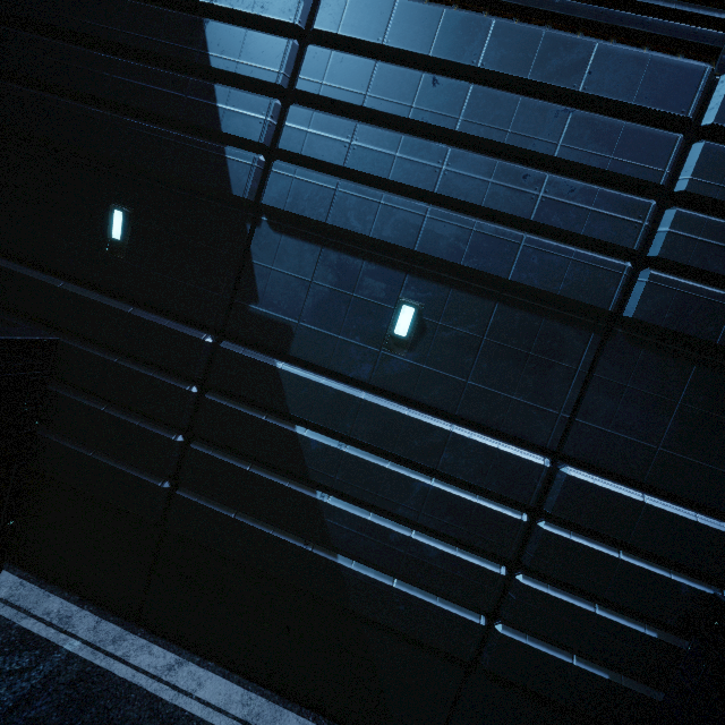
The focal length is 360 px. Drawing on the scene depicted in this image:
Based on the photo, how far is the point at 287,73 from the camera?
5891 millimetres

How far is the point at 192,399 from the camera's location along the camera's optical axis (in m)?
6.47

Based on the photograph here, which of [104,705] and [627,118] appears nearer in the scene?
[627,118]

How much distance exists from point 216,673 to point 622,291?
31.4 feet

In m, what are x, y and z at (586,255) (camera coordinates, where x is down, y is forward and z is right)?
(-1.58, 5.35, 3.30)

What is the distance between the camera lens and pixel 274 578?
661 cm

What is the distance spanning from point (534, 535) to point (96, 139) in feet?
32.8

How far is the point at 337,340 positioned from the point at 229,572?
4778mm

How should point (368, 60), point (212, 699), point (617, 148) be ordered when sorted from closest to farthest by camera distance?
1. point (617, 148)
2. point (368, 60)
3. point (212, 699)

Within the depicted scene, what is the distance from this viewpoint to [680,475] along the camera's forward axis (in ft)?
18.1

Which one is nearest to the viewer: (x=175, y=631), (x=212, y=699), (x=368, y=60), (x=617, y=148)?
(x=617, y=148)

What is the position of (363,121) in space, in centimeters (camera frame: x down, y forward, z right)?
(-394, 593, 1)

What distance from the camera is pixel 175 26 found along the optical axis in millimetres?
6090

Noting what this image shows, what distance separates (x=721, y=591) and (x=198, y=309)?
9.42m

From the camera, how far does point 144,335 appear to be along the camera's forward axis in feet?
21.3

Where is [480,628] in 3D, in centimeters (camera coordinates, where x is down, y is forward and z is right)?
(431, 589, 192)

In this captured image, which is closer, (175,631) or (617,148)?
(617,148)

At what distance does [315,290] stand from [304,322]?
58 cm

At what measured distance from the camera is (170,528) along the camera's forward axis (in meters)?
6.64

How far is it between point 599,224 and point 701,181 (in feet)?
4.59

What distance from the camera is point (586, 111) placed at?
529 cm

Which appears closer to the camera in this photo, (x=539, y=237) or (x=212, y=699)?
(x=539, y=237)

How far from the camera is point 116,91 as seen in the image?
631cm
